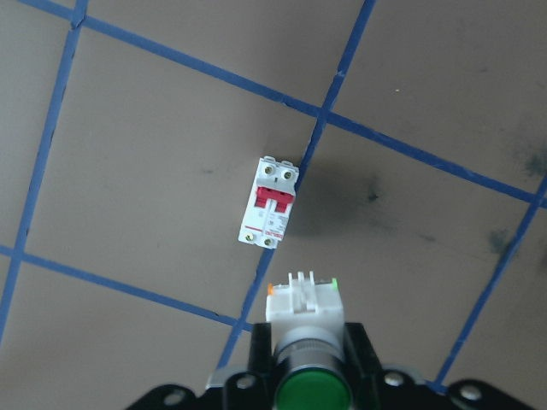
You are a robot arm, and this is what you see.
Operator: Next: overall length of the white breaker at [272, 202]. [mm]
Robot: It's about 80 mm long.
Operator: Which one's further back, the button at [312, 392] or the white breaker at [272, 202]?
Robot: The white breaker is further away.
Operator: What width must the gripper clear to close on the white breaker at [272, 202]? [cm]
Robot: Looks like 4 cm.
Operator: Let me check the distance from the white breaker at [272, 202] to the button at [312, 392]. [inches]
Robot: ~9 in
